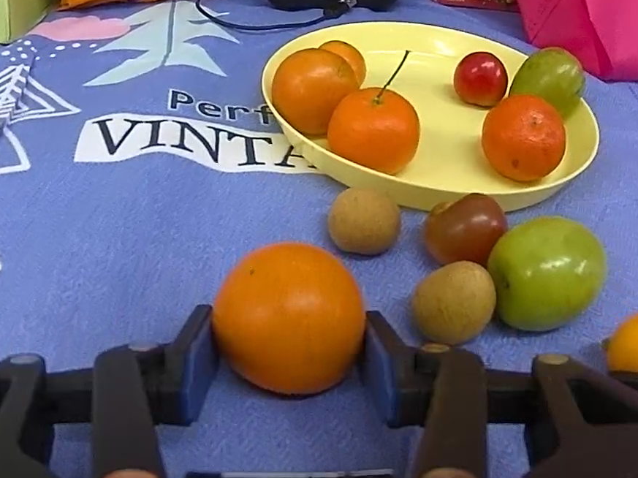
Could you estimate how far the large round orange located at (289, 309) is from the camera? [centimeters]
12.7 cm or so.
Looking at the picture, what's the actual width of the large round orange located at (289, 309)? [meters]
0.039 m wide.
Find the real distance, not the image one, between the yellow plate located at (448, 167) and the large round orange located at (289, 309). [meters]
Estimated: 0.152 m.
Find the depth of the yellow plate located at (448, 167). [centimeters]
Estimated at 25.2 cm.
